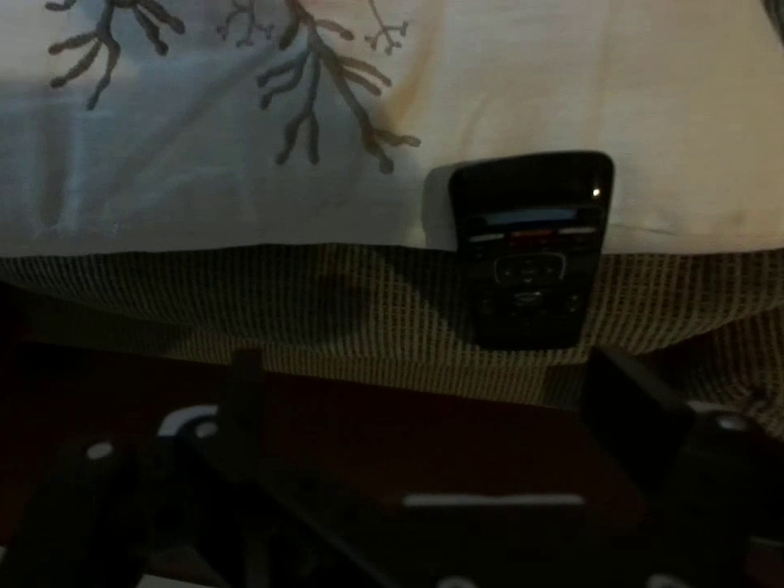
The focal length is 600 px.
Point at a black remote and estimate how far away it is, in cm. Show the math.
Pixel: (527, 246)
Opposite edges: (462, 259), (601, 247)
Size in pixels = √((601 - 462)² + (259 - 247)²) = 140 px
Actual size ≈ 5.0 cm
Distance = focal length × actual size / size in pixels = 600 × 5.0 / 140 = 21.4 cm
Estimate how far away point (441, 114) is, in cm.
22.2
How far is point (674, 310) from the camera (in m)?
0.294
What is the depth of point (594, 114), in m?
0.217
